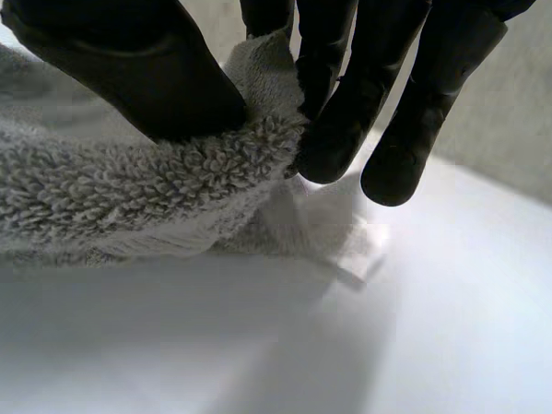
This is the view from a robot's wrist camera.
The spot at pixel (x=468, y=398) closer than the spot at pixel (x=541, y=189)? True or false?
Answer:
True.
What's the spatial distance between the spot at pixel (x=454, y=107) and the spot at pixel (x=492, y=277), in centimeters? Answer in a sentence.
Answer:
From the spot at pixel (x=454, y=107) to the spot at pixel (x=492, y=277) it is 31.8 centimetres.
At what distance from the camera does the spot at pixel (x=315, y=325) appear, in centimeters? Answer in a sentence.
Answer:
The distance from the camera to the spot at pixel (x=315, y=325) is 22.8 centimetres.
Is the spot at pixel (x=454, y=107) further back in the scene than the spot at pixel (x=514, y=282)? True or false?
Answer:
True.
